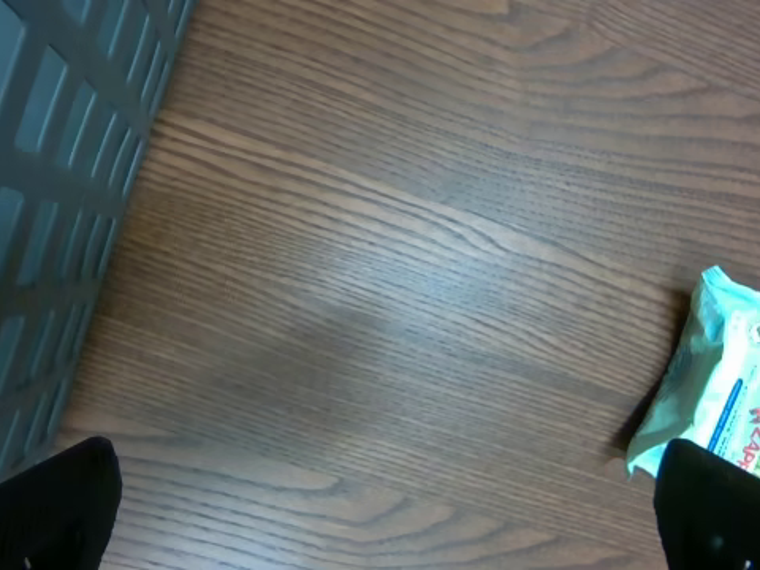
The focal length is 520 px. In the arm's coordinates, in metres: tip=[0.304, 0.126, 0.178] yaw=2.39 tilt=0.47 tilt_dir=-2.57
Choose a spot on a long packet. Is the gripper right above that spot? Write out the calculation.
Long packet: at (748, 334)
Spot straight below the gripper: (334, 348)
Error right in the picture ≈ 0.221 m
Error up in the picture ≈ 0.011 m
Picture right, in the arm's axes = (cos(yaw), sin(yaw)) = (cos(2.39), sin(2.39)) = (-0.731, 0.683)
Picture up, in the arm's axes = (-sin(yaw), cos(yaw)) = (-0.683, -0.731)
Move = error right · picture right + error up · picture up = 0.221 · (-0.731, 0.683) + 0.011 · (-0.683, -0.731) = (-0.169, 0.143) m
Goal = tip + move = (0.304, 0.126) + (-0.169, 0.143) = (0.135, 0.269) m
Length of the move = √((-0.169)² + 0.143²) = 0.221 m
Lined up (within 0.02 m)? 0.221 ≥ 0.02, so no
